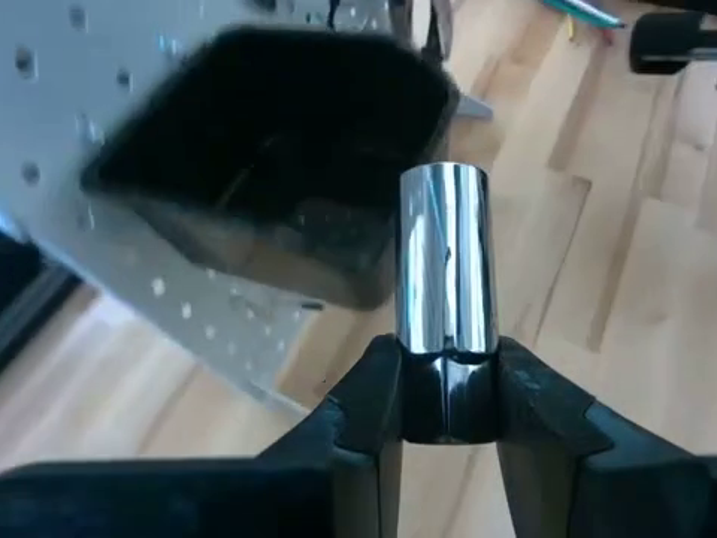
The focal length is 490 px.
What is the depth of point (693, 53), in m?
0.303
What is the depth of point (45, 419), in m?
0.349
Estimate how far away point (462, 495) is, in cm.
30.5
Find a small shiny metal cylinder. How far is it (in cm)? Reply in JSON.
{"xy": [445, 298], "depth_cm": 10.0}
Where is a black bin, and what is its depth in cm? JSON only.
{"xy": [259, 157], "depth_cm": 22.3}
